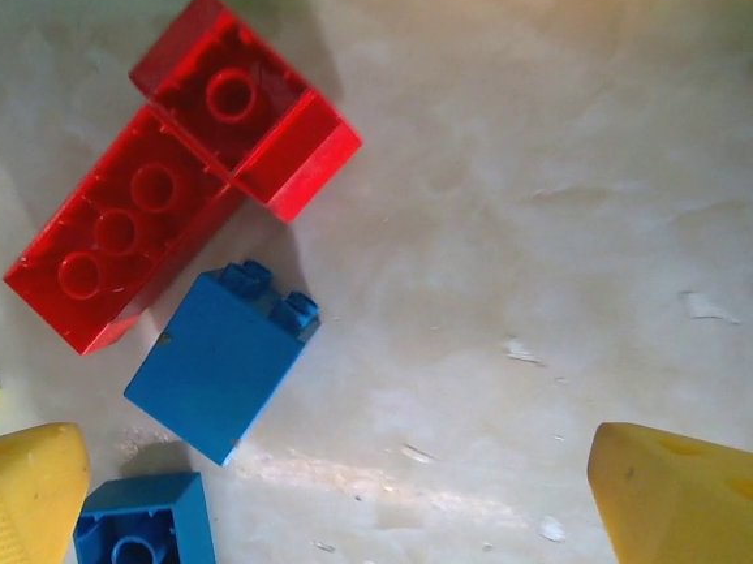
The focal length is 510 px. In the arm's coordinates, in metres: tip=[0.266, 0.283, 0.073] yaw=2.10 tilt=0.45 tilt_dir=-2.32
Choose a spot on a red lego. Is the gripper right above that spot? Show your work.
Red lego: at (241, 108)
Spot straight below the gripper: (366, 369)
Offset right in the picture: about -0.031 m
Offset up in the picture: about 0.074 m
Picture right, in the arm's axes = (cos(yaw), sin(yaw)) = (cos(2.10), sin(2.10)) = (-0.505, 0.863)
Picture up, in the arm's axes = (-sin(yaw), cos(yaw)) = (-0.863, -0.505)
Move = offset right * picture right + offset up * picture up = -0.031 * (-0.505, 0.863) + 0.074 * (-0.863, -0.505) = (-0.048, -0.064) m
Target = tip + move = (0.266, 0.283) + (-0.048, -0.064) = (0.218, 0.219) m
Length of the move = sqrt((-0.048)^2 + (-0.064)^2) = 0.080 m
Lined up (within 0.02 m)? 0.080 >= 0.02, so no
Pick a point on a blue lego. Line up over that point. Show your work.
Blue lego: at (233, 339)
Spot straight below the gripper: (366, 369)
Offset right in the picture: about -0.029 m
Offset up in the picture: about 0.015 m
Picture right, in the arm's axes = (cos(yaw), sin(yaw)) = (cos(2.10), sin(2.10)) = (-0.505, 0.863)
Picture up, in the arm's axes = (-sin(yaw), cos(yaw)) = (-0.863, -0.505)
Move = offset right * picture right + offset up * picture up = -0.029 * (-0.505, 0.863) + 0.015 * (-0.863, -0.505) = (0.002, -0.033) m
Target = tip + move = (0.266, 0.283) + (0.002, -0.033) = (0.268, 0.250) m
Length of the move = sqrt(0.002^2 + (-0.033)^2) = 0.033 m
Lined up to begin with (within 0.02 m)? 0.033 >= 0.02, so no
